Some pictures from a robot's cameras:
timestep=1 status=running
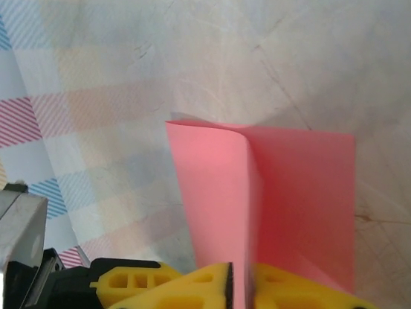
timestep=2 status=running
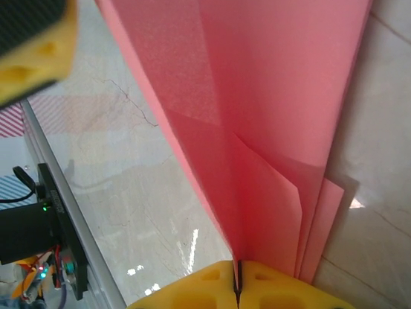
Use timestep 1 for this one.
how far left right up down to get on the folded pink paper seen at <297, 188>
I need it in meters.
0.019m right / 0.025m up
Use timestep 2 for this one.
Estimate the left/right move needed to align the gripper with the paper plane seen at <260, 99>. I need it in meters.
0.005m right
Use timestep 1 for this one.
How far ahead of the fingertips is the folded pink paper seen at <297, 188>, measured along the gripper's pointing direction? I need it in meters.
0.013m
